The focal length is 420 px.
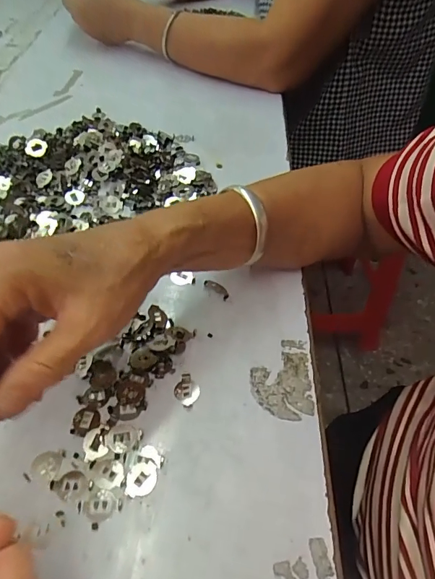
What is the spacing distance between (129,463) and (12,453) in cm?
6.9

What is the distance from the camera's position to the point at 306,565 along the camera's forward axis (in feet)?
0.70

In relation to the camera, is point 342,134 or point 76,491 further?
point 342,134

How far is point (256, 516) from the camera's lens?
0.23 m

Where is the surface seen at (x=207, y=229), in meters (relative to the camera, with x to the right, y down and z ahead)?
(-0.006, -0.037, 0.256)

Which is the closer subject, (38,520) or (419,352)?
(38,520)

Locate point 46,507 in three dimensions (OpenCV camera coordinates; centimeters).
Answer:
(-9.2, 11.7, 22.6)

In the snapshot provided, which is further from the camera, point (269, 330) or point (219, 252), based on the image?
point (269, 330)

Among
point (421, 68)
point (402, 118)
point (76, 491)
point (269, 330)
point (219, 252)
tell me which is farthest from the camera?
point (402, 118)

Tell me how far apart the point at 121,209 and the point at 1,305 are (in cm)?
21.5

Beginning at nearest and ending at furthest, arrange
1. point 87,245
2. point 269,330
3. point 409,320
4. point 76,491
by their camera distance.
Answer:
point 87,245, point 76,491, point 269,330, point 409,320

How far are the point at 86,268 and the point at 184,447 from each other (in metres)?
0.12

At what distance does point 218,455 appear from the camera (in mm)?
247

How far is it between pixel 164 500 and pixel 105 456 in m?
0.04

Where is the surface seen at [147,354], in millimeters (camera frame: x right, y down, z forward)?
(-47, 44, 283)

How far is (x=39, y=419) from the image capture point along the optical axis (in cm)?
25.7

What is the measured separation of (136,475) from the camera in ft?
0.78

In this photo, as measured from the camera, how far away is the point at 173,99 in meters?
0.49

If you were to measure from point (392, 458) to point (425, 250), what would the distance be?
0.19 metres

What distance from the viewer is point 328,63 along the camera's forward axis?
1.921 ft

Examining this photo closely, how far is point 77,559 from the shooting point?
21.2 cm

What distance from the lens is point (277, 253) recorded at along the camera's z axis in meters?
0.32

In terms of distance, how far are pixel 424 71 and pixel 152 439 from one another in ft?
2.14
